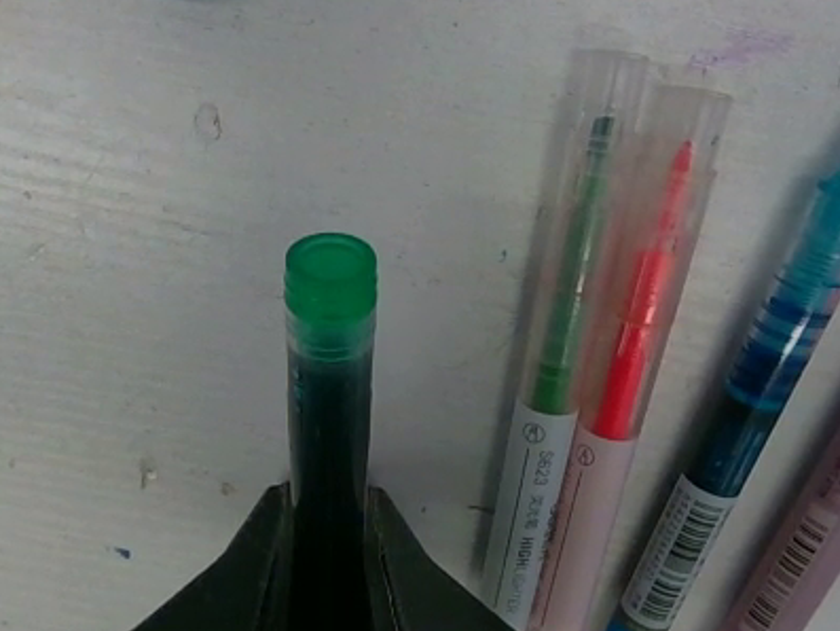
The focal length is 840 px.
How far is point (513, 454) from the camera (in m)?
0.14
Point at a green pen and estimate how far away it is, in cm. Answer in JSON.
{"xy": [608, 77], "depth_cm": 11.2}
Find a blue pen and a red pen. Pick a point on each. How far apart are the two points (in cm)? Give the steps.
Blue pen: at (811, 282), depth ≈ 11.7 cm
Red pen: at (665, 208), depth ≈ 11.6 cm
Difference in the image plane ≈ 2.4 cm
Depth difference = 11.7 - 11.6 = 0.1 cm
Total distance = sqrt(difference in the image plane^2 + depth difference^2) = sqrt(2.4^2 + 0.1^2) = 2.4 cm
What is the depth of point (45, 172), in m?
0.13
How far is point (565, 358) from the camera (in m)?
0.13
